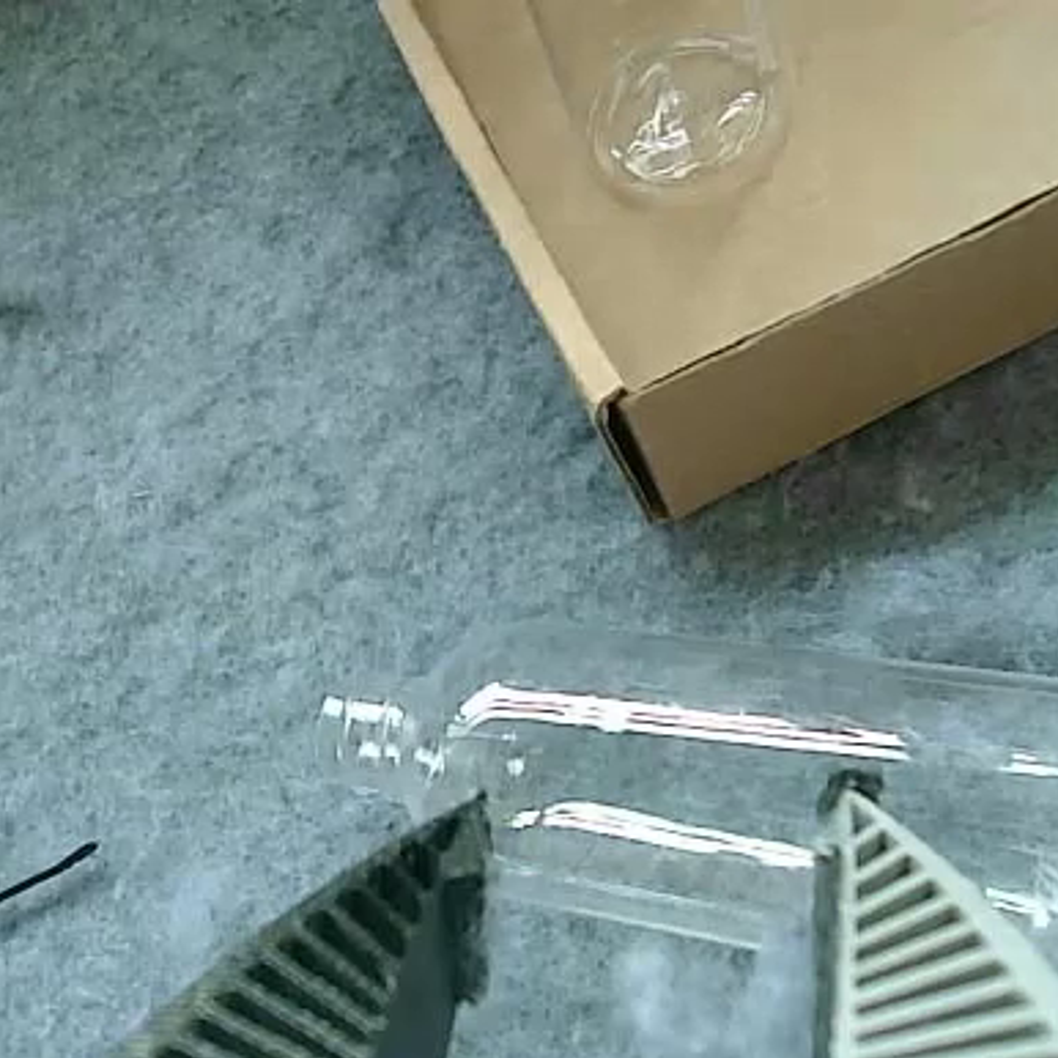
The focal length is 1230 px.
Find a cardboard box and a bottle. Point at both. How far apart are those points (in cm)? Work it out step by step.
Cardboard box: at (999, 163), depth ≈ 21.1 cm
Bottle: at (650, 768), depth ≈ 19.8 cm
Difference across the image ≈ 11.8 cm
Depth difference = 21.1 - 19.8 = 1.3 cm
Straight-line distance = √(difference across the image² + depth difference²) = √(11.8² + 1.3²) = 11.9 cm
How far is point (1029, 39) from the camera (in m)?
0.217
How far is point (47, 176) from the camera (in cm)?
28.6
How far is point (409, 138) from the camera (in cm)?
25.5
